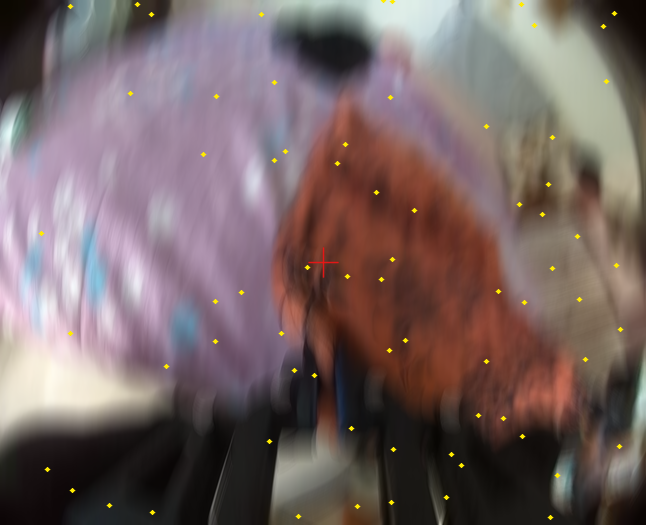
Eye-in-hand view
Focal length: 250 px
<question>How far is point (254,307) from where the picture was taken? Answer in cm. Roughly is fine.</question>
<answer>15 cm</answer>
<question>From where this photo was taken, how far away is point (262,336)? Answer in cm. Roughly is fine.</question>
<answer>15 cm</answer>
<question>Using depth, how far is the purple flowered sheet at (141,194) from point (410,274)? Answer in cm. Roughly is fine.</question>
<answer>25 cm</answer>
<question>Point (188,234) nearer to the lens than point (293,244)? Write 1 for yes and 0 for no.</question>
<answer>1</answer>
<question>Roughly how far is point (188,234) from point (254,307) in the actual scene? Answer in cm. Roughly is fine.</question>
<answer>7 cm</answer>
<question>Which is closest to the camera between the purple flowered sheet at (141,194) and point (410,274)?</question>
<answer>the purple flowered sheet at (141,194)</answer>
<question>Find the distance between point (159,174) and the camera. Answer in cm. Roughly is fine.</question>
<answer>15 cm</answer>
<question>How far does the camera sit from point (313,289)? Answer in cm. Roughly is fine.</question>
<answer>13 cm</answer>
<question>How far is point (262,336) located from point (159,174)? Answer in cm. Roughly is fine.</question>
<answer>15 cm</answer>
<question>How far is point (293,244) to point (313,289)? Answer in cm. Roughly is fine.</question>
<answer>5 cm</answer>
